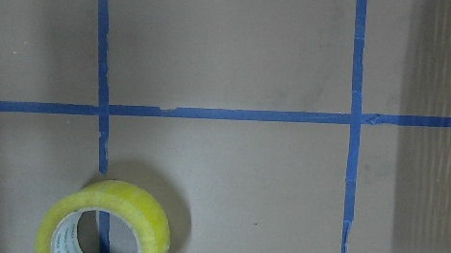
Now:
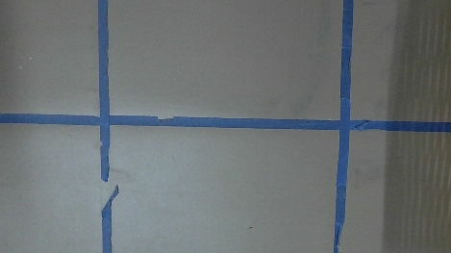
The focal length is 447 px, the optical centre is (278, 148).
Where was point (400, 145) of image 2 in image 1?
[412, 141]
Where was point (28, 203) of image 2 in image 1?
[21, 196]
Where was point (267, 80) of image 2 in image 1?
[276, 70]
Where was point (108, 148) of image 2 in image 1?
[106, 139]
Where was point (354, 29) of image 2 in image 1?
[367, 18]
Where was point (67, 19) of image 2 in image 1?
[65, 2]
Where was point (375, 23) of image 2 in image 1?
[389, 13]
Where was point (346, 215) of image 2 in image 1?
[355, 213]
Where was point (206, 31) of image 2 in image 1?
[212, 17]
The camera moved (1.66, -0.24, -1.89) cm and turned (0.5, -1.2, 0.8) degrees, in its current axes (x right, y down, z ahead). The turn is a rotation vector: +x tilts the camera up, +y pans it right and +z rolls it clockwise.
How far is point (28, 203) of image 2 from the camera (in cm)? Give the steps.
Same point in image 1: (21, 196)
Lens distortion: small
Corrected for the turn = (21, 196) rotated by (-0.5, 1.2, -0.8) degrees = (34, 203)
Parallax in x = 34 - 28 = 6 px, too small to triangulate
Estimated depth ~ 46.8 cm
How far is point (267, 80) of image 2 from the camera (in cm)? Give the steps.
Same point in image 1: (276, 70)
Lens distortion: small
Corrected for the turn = (276, 70) rotated by (-0.5, 1.2, -0.8) degrees = (284, 74)
Parallax in x = 284 - 267 = 17 px
Pixels from centre = 284 - 278 = 6 px
Depth = (focal length * move right - pixels from centre * move ahead) / parallax = (447 * 1.66 - 6 * (-1.89)) / 17 = (742.02 - (-11.34)) / 17 = 753.36 / 17 = 44.3 cm
